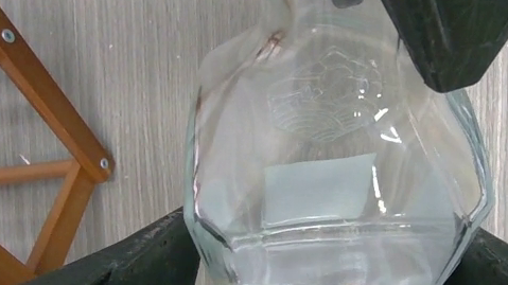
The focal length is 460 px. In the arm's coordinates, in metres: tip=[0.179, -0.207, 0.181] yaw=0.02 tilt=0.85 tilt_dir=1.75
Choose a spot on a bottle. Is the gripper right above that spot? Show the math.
Bottle: pixel (337, 207)
Where the gripper would land: (315, 217)
Error right in the picture ≈ 0.016 m
Error up in the picture ≈ 0.012 m
Picture right, in the arm's axes = (cos(yaw), sin(yaw)) = (cos(0.02), sin(0.02)) = (1.000, 0.020)
Picture up, in the arm's axes = (-sin(yaw), cos(yaw)) = (-0.020, 1.000)
Move = error right · picture right + error up · picture up = 0.016 · (1.000, 0.020) + 0.012 · (-0.020, 1.000) = (0.016, 0.012) m
New position = tip + move = (0.179, -0.207) + (0.016, 0.012) = (0.195, -0.195) m
Length of the move = √(0.016² + 0.012²) = 0.02000 m
Lined up (within 0.02 m)? 0.02000 ≥ 0.02, so no
